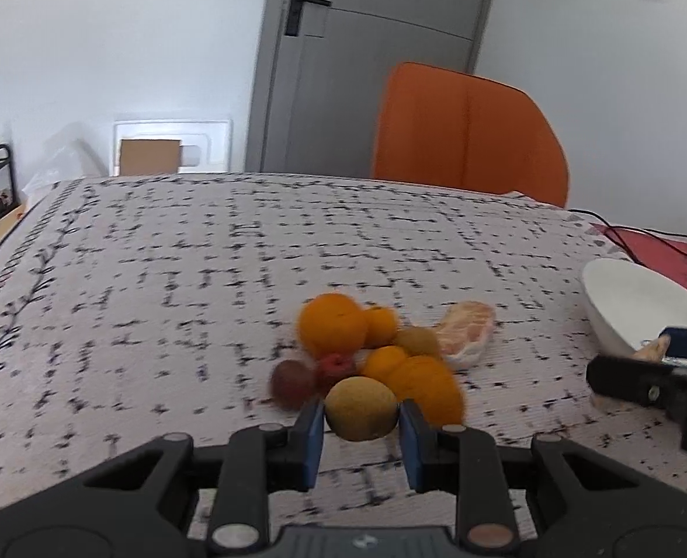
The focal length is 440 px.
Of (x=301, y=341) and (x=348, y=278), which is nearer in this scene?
(x=301, y=341)

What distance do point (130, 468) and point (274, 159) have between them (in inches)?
66.31

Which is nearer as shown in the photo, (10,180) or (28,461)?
(28,461)

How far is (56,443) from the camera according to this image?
6.25 inches

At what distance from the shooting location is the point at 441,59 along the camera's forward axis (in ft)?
5.237

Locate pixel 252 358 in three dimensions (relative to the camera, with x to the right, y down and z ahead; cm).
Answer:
(-5.0, 4.3, 23.2)

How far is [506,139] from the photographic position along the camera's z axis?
84.0 cm

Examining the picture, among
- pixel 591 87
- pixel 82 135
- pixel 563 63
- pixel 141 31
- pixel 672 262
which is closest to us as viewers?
pixel 672 262

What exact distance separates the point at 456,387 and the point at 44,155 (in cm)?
181.8

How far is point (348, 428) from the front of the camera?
0.469ft

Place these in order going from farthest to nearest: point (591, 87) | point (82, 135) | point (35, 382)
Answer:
point (82, 135) > point (591, 87) > point (35, 382)

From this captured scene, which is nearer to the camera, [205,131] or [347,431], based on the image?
[347,431]

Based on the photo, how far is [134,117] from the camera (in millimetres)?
1436

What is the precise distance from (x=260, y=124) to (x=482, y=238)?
4.454 ft

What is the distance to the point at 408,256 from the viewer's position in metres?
0.367

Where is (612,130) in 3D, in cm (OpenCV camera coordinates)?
(74.5, -43.1, 99.9)

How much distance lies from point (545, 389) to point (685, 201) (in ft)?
2.978

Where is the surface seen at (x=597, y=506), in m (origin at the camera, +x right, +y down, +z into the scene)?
(0.043, 0.039, 0.057)

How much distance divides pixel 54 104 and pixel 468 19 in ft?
5.525

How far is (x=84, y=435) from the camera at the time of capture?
0.549 feet

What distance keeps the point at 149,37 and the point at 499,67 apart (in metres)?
1.324

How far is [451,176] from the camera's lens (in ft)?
2.665

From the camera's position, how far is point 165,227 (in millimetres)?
347
